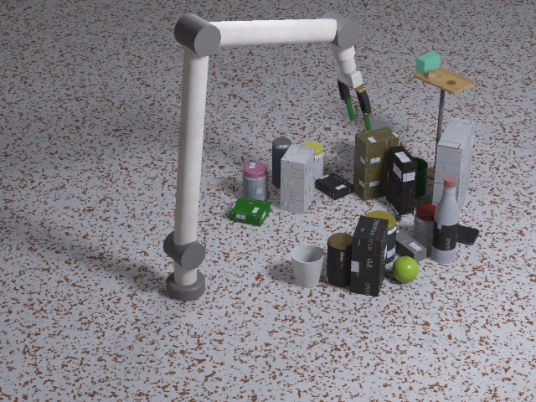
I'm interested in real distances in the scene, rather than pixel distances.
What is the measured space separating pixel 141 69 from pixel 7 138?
572mm

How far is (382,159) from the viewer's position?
3.175 meters

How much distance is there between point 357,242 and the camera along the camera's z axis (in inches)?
110.15

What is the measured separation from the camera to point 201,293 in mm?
2863

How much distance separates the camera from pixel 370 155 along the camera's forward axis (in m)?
3.151

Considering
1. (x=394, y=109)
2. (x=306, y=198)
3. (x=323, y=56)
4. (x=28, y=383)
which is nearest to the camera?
(x=28, y=383)

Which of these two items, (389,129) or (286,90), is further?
(286,90)

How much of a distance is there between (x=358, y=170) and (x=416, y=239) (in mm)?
287

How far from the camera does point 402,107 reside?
144.51 inches

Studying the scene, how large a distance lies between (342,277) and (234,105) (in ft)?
3.207

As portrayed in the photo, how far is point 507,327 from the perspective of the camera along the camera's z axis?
2.770m

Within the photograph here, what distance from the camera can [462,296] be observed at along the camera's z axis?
2.869m

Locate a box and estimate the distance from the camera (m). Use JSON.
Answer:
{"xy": [455, 158], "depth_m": 3.025}

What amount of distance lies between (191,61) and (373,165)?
777 millimetres

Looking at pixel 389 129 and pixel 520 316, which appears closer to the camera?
pixel 520 316

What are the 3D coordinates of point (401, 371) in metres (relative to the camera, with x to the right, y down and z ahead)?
(0.295, 0.376, 2.639)

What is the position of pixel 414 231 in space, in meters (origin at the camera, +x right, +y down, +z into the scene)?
(0.371, 0.077, 3.020)

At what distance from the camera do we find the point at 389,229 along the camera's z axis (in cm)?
292.0
